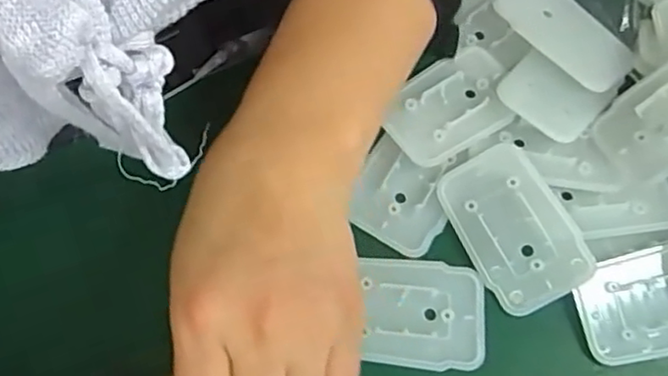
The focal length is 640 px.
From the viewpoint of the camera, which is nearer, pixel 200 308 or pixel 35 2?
pixel 35 2

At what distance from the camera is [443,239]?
11.57 inches

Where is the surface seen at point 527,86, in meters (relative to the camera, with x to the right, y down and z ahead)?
(0.091, -0.048, 0.308)

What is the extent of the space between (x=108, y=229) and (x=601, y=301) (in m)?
0.23

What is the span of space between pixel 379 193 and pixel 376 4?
0.09m

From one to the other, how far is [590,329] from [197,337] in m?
0.17

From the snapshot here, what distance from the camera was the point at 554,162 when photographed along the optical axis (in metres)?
0.30

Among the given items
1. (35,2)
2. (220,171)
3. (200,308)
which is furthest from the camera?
(220,171)

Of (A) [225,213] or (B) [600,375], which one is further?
(B) [600,375]

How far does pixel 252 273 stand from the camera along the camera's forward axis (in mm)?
208

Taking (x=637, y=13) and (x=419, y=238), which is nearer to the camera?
(x=419, y=238)

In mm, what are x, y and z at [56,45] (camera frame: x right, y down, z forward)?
(-71, -36, 157)

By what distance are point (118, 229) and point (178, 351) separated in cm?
12.0

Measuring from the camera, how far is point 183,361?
0.20 metres

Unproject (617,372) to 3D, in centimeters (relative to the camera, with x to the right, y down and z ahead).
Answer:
(11.8, 7.7, 28.1)

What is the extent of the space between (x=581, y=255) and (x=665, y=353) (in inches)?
2.16

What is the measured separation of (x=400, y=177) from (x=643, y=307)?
0.12 meters

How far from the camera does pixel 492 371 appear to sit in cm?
27.8

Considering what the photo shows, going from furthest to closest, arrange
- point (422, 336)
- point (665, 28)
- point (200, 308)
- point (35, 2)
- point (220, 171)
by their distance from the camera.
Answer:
point (665, 28)
point (422, 336)
point (220, 171)
point (200, 308)
point (35, 2)

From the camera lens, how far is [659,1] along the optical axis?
319mm

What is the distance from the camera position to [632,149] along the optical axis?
0.29 meters

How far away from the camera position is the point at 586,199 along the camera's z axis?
0.962 ft

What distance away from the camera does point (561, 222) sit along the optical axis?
0.28 meters
